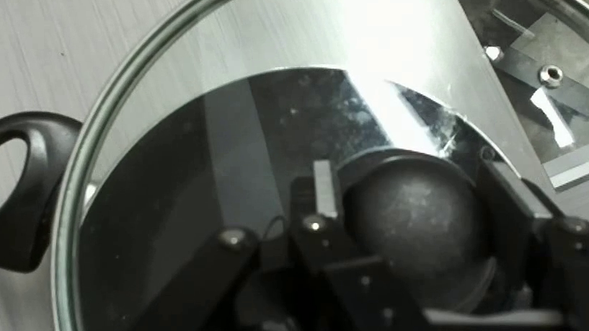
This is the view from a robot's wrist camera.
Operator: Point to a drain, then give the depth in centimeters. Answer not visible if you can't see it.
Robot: not visible
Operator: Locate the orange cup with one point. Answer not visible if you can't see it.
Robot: not visible
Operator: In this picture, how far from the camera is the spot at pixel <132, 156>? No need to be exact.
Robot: Approx. 22 cm
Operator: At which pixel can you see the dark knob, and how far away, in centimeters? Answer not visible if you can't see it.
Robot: <417, 215>, 16 cm
